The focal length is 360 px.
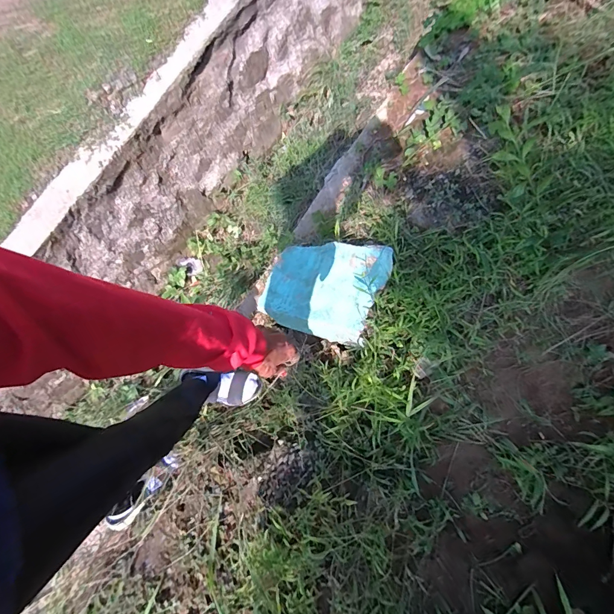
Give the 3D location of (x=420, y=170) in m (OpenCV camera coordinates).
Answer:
(0.309, -0.371, 0.970)

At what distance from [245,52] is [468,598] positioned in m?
2.384

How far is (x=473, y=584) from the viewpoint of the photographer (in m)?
0.567

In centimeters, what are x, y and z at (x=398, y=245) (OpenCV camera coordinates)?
(22.0, -14.8, 85.4)

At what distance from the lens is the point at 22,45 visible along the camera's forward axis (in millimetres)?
1787

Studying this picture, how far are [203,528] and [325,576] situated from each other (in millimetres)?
303

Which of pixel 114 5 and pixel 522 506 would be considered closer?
pixel 522 506

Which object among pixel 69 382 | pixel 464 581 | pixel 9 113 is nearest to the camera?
pixel 464 581

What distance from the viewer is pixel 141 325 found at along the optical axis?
0.278 m

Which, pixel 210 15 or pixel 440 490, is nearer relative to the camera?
pixel 440 490

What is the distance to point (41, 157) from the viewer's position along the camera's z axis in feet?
5.139

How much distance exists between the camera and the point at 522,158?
2.403ft

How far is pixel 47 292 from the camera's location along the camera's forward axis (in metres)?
0.210

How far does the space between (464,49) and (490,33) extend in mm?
77

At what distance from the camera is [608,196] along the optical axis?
2.134 feet

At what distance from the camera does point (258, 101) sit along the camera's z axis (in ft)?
7.042

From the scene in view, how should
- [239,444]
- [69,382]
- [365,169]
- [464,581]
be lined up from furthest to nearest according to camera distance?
[69,382], [365,169], [239,444], [464,581]

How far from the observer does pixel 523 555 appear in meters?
0.564

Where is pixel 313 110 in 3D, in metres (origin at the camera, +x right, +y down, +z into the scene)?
(0.042, -1.293, 2.353)

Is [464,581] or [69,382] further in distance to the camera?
[69,382]

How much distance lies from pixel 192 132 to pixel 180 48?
36.4cm

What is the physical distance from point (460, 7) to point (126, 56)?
56.13 inches

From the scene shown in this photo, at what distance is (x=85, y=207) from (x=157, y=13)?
1.004m
